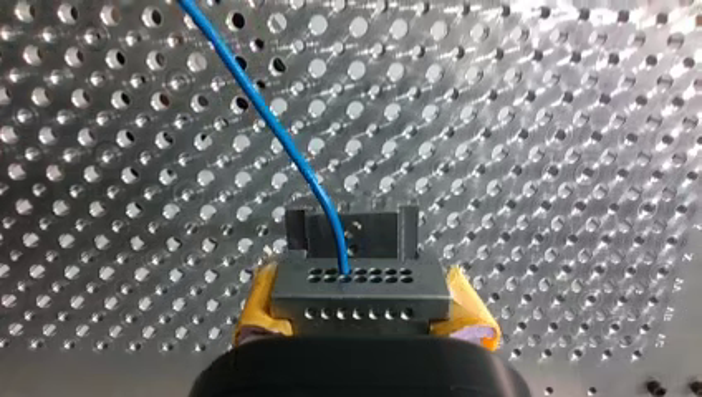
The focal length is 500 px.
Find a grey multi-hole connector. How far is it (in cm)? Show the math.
Location: (386, 300)
Edge pixels: (278, 270), (441, 270)
Span in pixels = 441 − 278 = 163 px
Actual span ≈ 4.0 cm
Depth = focal length × actual span ÷ span in pixels = 500 × 4.0 ÷ 163 = 12.3 cm
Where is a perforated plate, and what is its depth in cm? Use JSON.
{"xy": [505, 111], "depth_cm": 26.7}
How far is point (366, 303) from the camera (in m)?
0.114
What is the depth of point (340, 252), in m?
0.123
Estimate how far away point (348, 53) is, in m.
0.251
